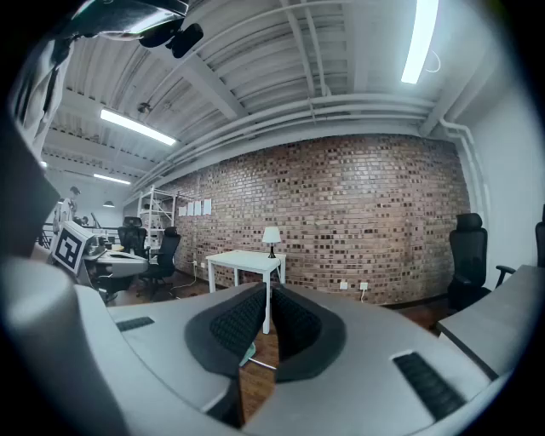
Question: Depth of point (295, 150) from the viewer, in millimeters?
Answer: Estimated at 1630 millimeters.

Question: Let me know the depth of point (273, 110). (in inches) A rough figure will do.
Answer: Around 49 inches.

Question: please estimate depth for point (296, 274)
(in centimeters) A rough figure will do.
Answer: Point (296, 274) sits about 151 centimeters away.

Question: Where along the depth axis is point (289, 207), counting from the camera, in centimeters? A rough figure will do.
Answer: Roughly 162 centimeters.

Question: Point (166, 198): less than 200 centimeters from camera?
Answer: No.

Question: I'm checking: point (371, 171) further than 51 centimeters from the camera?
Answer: Yes.

